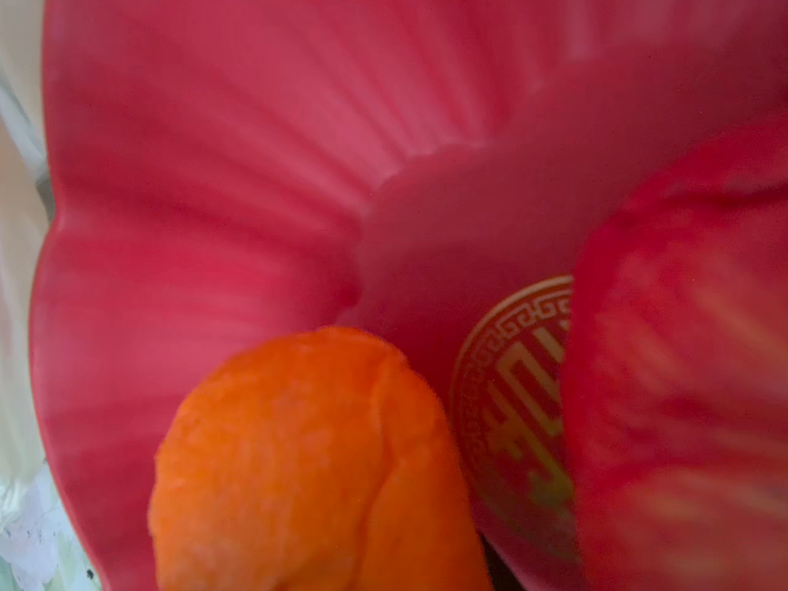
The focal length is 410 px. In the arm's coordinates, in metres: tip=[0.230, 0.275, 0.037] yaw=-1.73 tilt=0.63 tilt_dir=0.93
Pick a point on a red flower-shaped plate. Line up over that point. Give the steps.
Red flower-shaped plate: pixel (246, 150)
Where the gripper would land: (392, 493)
Offset right in the picture ≈ -0.029 m
Offset up in the picture ≈ 0.085 m
Picture right, in the arm's axes = (cos(yaw), sin(yaw)) = (cos(-1.73), sin(-1.73)) = (-0.159, -0.987)
Picture up, in the arm's axes = (-sin(yaw), cos(yaw)) = (0.987, -0.159)
Move = offset right * picture right + offset up * picture up = -0.029 * (-0.159, -0.987) + 0.085 * (0.987, -0.159) = (0.089, 0.015) m
Target = tip + move = (0.230, 0.275) + (0.089, 0.015) = (0.319, 0.290) m
Distance to move = sqrt(0.089^2 + 0.015^2) = 0.090 m
Lined up already (within 0.02 m)? 0.090 >= 0.02, so no
